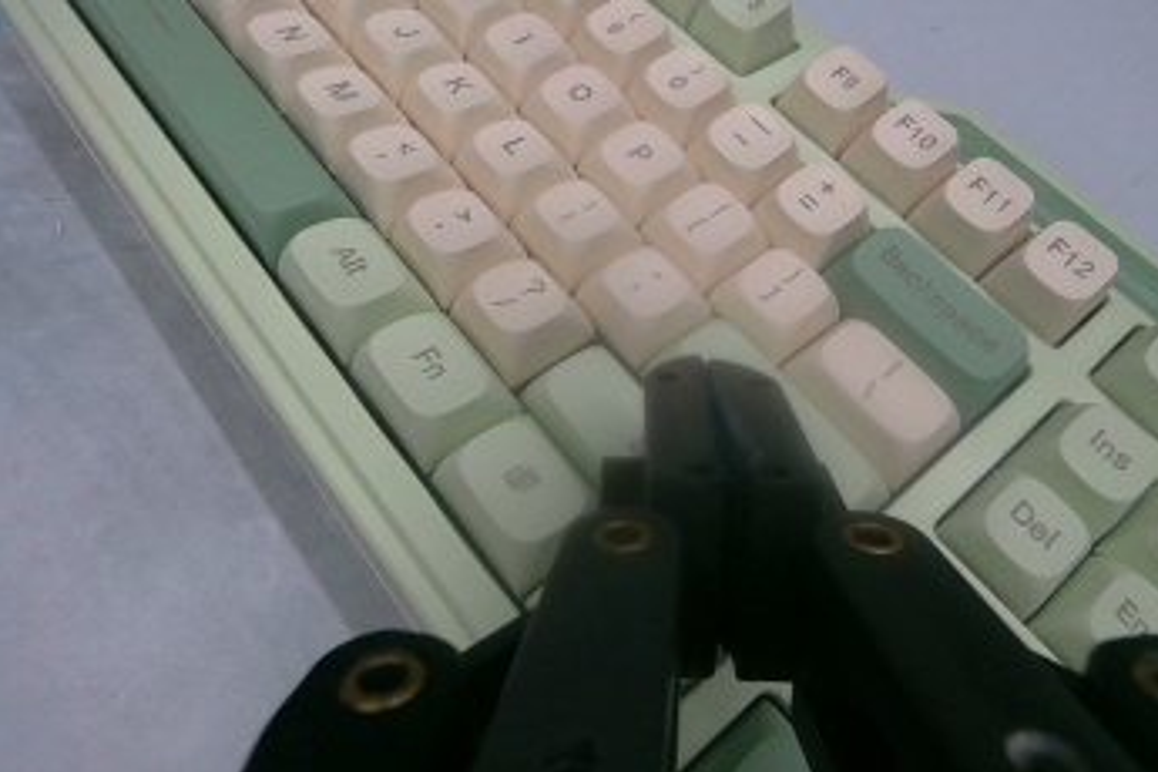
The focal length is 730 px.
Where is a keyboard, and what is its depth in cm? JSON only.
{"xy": [488, 203], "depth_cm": 13.2}
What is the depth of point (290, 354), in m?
0.115
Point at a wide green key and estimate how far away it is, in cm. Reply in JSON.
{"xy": [270, 182], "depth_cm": 12.2}
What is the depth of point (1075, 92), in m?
0.233
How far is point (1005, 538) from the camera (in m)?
0.110
